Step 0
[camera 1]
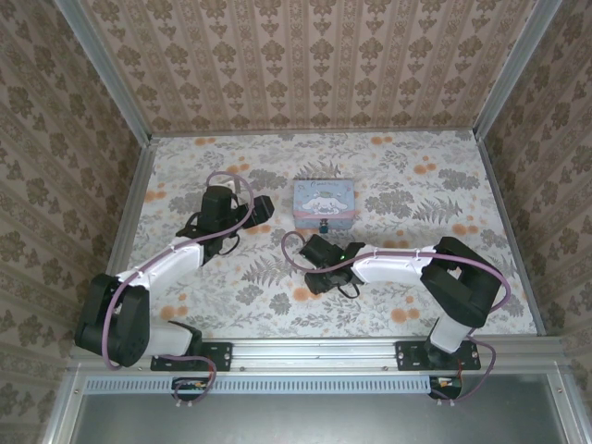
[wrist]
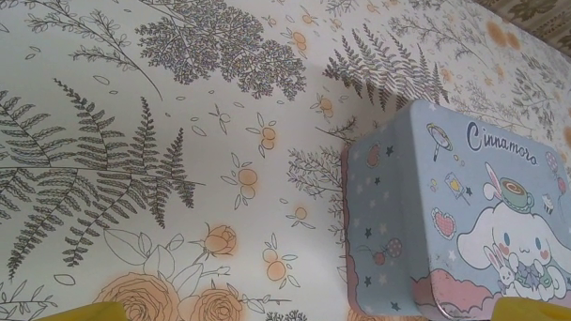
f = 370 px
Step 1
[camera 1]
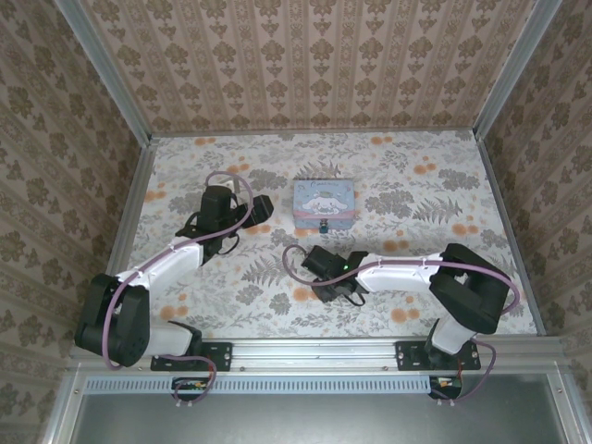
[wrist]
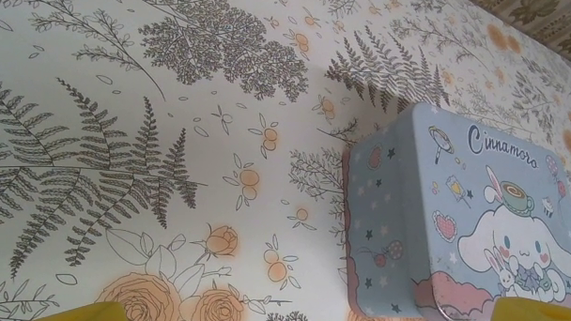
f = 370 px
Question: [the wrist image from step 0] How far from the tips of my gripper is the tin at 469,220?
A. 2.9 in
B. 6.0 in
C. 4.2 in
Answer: B

